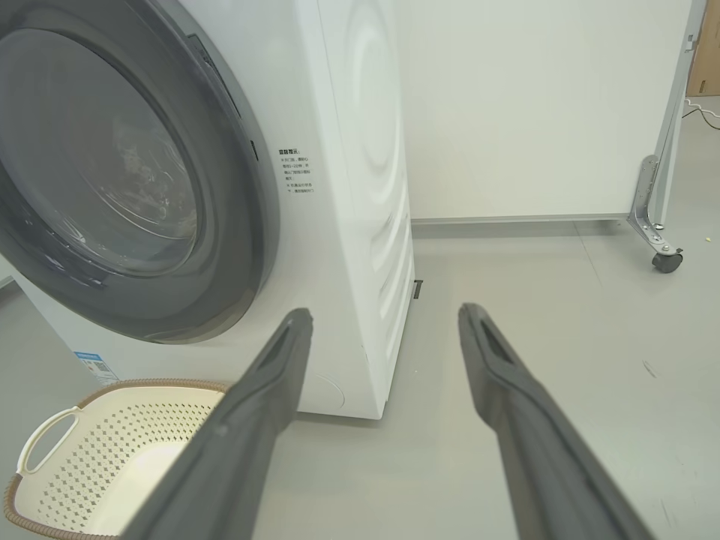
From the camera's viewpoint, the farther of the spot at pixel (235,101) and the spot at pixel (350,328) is the spot at pixel (350,328).
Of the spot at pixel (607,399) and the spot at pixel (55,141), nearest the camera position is the spot at pixel (55,141).
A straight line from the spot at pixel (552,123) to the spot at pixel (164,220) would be 85.1 centimeters long.
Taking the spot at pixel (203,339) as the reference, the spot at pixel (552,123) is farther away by 33.1 centimeters.
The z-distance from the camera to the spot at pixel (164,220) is 51.4 centimeters.
